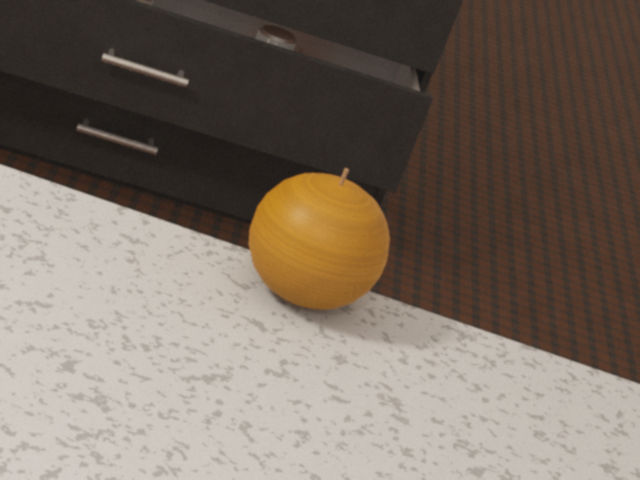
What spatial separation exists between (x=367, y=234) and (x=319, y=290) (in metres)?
0.041

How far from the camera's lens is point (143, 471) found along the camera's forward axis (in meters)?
0.913

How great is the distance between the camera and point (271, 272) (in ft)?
3.583

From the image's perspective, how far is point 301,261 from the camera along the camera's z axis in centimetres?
107.9

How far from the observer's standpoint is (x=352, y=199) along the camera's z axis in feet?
3.586

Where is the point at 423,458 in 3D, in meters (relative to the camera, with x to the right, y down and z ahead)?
(0.054, 0.114, 1.013)

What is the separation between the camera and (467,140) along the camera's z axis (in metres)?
3.398

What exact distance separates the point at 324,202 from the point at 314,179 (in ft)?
0.072

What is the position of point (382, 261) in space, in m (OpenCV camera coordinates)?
(0.035, 0.012, 1.103)

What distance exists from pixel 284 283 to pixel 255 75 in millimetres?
1470

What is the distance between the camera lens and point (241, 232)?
2.755 meters

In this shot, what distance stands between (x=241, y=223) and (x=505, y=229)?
51.5cm

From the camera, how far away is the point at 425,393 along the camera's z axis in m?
1.078

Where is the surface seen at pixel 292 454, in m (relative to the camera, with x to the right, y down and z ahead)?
(-0.014, 0.107, 0.972)

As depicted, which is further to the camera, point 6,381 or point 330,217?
point 330,217

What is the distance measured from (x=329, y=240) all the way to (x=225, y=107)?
1497mm

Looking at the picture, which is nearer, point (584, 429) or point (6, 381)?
point (6, 381)

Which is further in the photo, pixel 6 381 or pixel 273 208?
pixel 273 208

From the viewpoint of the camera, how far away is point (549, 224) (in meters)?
3.180

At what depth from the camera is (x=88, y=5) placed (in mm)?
2493

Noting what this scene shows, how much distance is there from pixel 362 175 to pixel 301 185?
151.1 centimetres
